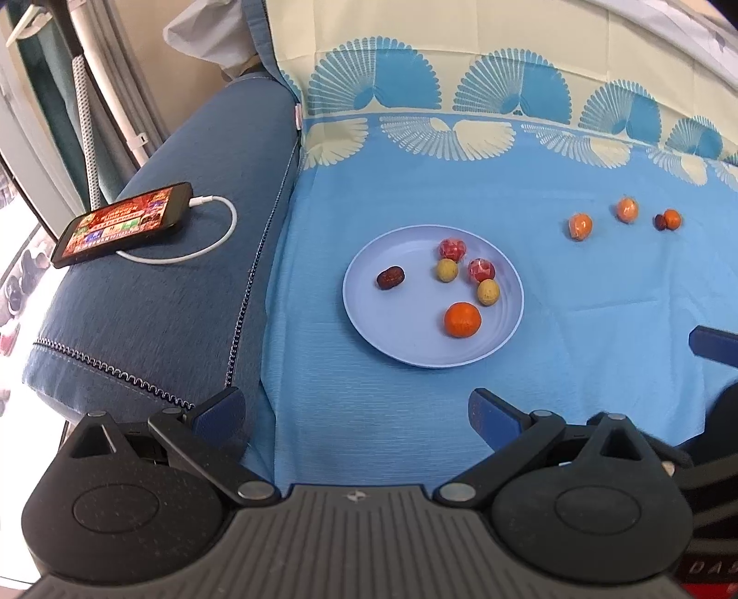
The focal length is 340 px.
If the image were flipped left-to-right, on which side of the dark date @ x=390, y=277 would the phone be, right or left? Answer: Right
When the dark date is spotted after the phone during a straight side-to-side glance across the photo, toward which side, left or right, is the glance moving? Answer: Right
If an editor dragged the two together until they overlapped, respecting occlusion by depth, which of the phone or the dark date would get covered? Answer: The dark date
